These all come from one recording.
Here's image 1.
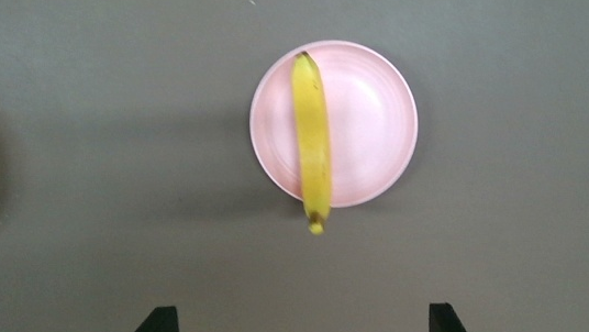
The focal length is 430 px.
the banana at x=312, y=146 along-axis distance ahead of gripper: 0.319 meters
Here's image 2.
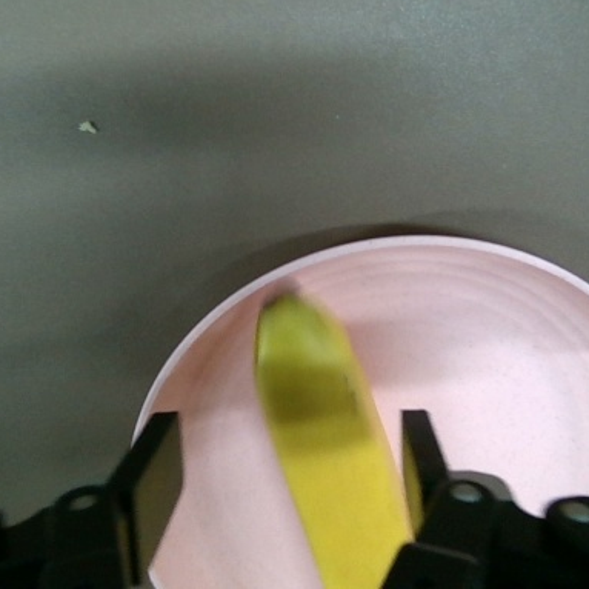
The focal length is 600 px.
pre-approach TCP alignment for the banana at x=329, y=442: 0.011 meters to the right / 0.011 meters down
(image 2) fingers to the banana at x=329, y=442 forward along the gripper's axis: 0.020 meters
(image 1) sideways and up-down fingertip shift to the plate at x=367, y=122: 0.056 meters to the right / 0.060 meters up
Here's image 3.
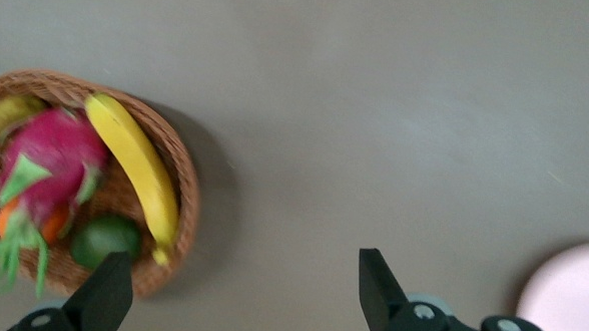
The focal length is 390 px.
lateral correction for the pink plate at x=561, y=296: right
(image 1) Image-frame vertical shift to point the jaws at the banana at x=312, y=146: up
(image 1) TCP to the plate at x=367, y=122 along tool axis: 0.356 meters
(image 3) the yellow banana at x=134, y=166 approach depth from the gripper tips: 0.271 meters
